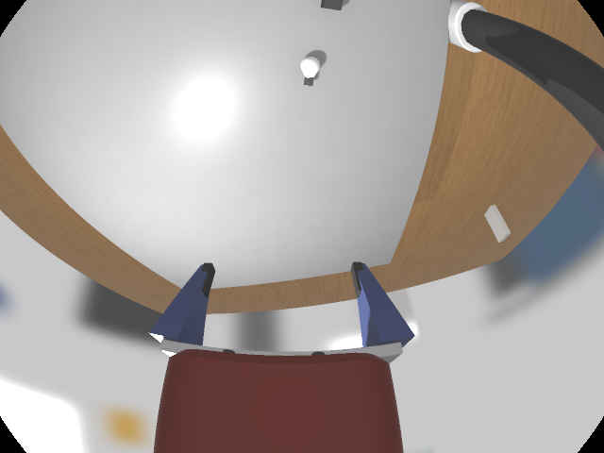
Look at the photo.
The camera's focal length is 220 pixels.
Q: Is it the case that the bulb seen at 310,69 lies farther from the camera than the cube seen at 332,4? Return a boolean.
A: true
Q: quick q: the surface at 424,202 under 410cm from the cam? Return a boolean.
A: true
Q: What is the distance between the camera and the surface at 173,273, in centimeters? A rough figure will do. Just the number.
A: 79
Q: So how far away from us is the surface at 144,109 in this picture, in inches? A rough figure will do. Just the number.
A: 11
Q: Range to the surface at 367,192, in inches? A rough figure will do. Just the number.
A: 20
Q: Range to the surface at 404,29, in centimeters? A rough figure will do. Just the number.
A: 21
